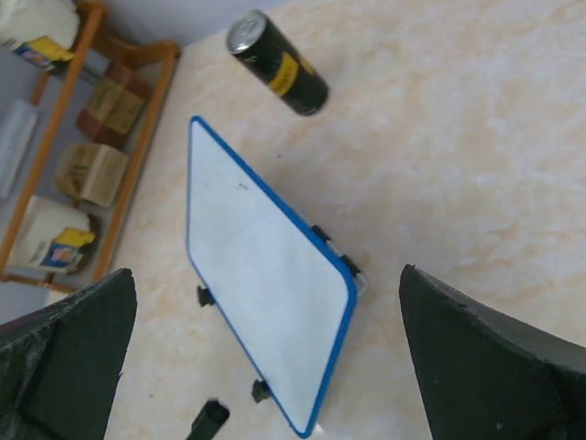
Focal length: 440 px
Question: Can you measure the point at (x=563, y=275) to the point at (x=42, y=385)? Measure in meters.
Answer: 0.382 metres

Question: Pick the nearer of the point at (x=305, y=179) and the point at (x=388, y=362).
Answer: the point at (x=388, y=362)

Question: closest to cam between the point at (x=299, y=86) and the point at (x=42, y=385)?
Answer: the point at (x=42, y=385)

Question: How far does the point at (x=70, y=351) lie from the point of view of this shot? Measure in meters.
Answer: 0.098 metres

